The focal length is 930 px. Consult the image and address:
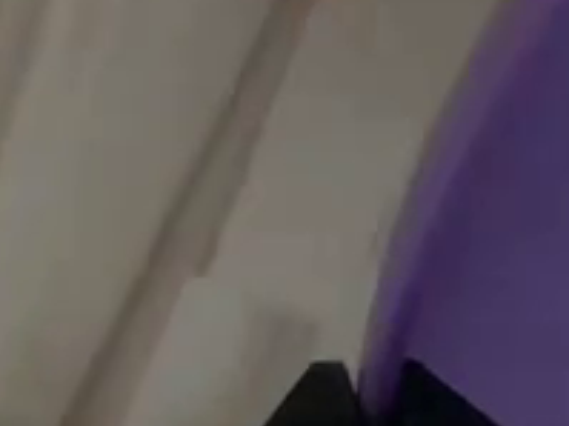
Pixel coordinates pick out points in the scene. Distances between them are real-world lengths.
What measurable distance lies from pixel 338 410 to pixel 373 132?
197 millimetres

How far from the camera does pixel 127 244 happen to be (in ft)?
0.974

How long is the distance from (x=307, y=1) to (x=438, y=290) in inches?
6.91

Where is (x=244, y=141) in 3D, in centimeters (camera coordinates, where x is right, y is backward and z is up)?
(-1.2, -28.3, 2.1)

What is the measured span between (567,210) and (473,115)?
2.0 centimetres

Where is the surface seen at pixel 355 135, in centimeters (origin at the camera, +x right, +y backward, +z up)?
(2.2, -28.1, 2.3)

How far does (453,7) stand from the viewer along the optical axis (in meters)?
0.266

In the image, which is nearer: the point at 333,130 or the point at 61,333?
the point at 333,130

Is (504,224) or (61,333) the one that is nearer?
(504,224)

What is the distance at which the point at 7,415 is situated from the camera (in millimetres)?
322

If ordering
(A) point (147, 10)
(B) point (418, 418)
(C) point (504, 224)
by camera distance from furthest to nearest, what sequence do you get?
1. (A) point (147, 10)
2. (C) point (504, 224)
3. (B) point (418, 418)

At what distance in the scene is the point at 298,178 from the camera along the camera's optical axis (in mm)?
287

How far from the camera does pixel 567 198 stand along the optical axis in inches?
4.34

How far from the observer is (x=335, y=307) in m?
0.302

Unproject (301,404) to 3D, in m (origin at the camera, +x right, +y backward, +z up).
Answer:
(0.002, -0.092, -0.019)

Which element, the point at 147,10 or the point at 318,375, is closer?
the point at 318,375

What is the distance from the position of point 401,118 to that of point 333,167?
0.026 meters

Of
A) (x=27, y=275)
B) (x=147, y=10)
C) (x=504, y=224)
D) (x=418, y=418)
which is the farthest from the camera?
(x=27, y=275)

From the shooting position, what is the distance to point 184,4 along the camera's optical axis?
0.269 metres

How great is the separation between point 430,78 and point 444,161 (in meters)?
0.180

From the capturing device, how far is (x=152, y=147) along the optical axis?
28.5cm

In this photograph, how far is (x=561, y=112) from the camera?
10.6cm

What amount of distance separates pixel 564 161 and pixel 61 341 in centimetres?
23.4
